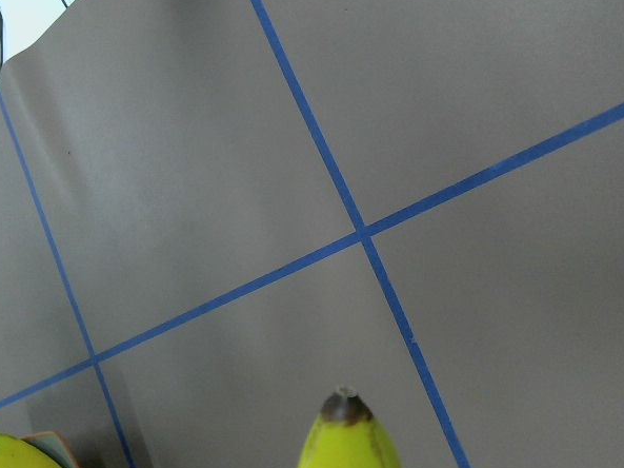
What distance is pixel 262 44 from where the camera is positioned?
18.45 inches

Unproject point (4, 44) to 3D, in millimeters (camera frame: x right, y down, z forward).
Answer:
(-509, -313, 796)

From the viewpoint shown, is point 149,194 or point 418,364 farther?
point 149,194

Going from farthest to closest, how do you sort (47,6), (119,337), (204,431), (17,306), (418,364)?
(47,6) > (17,306) > (119,337) > (204,431) > (418,364)

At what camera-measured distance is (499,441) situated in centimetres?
39.9

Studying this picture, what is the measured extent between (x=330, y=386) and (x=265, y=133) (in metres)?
0.252

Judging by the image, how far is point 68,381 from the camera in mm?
634

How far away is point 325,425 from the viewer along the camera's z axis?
5.26 inches

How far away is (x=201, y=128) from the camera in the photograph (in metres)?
0.508

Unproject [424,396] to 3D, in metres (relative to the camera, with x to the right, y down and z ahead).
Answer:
(0.098, 0.142, 0.425)

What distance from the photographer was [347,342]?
45.3 cm

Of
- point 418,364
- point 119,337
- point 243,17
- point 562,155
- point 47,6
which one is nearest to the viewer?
point 562,155

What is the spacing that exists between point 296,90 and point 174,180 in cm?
17.2

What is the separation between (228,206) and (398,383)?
9.41 inches

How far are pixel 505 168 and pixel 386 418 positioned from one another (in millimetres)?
242

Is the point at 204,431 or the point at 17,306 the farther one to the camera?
the point at 17,306

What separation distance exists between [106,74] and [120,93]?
31mm

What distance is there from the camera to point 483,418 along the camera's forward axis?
0.404 metres

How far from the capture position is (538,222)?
0.375 metres

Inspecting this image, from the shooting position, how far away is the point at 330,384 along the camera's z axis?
46.4cm

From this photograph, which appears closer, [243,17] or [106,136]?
[243,17]

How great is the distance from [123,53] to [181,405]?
0.404m

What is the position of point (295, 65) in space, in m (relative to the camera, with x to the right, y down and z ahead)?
(-0.016, -0.157, 0.455)
